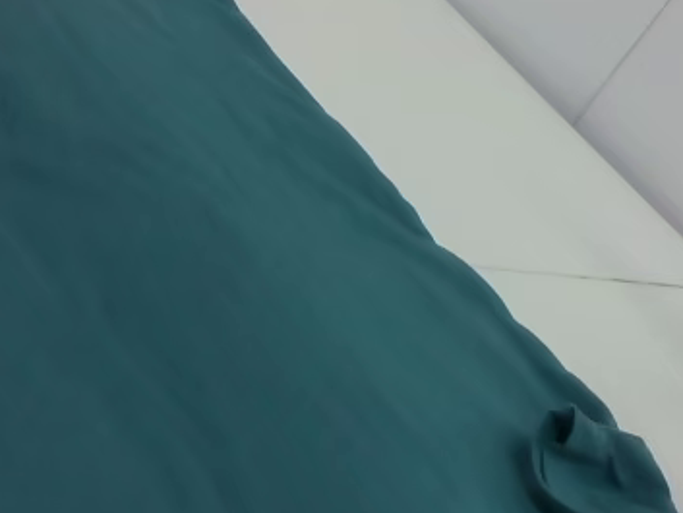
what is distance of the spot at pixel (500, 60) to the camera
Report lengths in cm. 99 cm
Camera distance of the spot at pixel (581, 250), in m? 0.74 m
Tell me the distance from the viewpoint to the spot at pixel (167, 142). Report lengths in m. 0.53 m
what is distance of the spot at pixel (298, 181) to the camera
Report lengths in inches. 23 in
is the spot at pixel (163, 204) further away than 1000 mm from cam no
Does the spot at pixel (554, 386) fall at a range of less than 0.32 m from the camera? no
